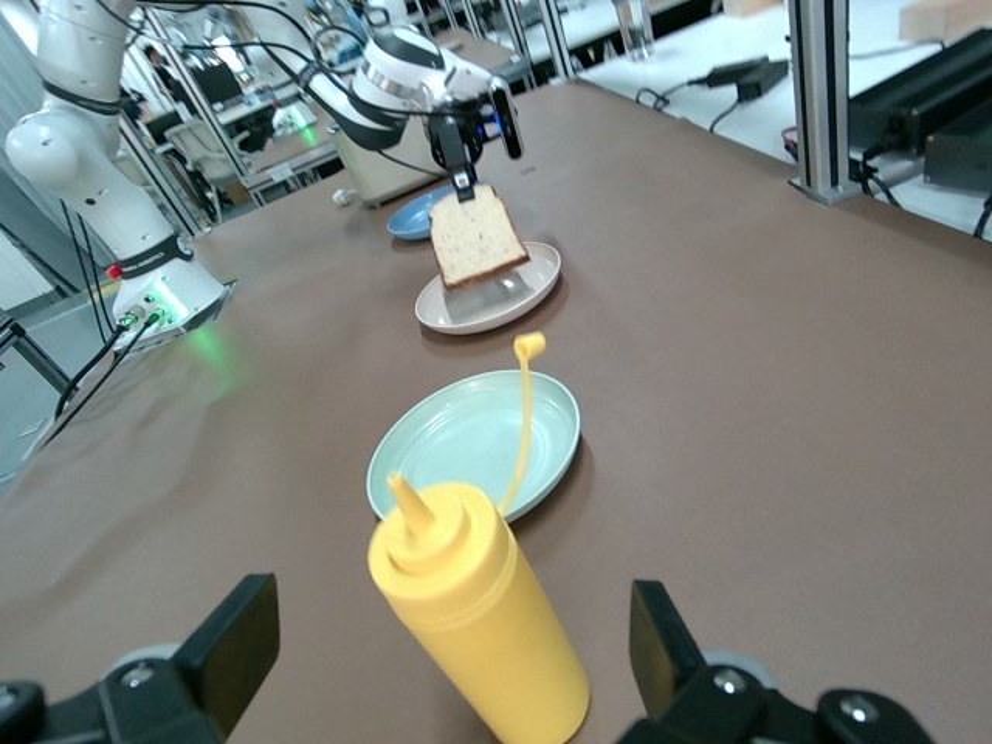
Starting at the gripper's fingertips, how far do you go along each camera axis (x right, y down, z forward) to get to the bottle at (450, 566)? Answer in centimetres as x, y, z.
-0.9, 1.9, 8.1
